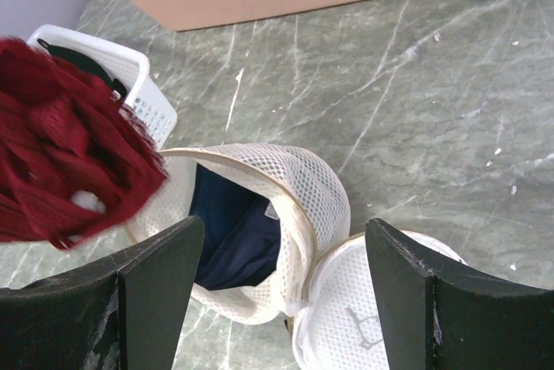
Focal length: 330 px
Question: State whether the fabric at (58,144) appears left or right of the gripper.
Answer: left

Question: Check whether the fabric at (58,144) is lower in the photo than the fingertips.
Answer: no

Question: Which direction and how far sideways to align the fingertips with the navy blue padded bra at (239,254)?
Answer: left: 2.0 inches

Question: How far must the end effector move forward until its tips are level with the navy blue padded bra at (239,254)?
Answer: approx. 2.9 inches

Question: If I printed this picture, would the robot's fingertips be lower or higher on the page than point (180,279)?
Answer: higher

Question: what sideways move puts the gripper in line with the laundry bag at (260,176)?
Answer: left: 0.9 inches

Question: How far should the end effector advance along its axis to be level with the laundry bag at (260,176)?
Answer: approx. 3.6 inches

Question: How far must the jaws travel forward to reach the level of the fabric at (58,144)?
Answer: approx. 1.8 inches

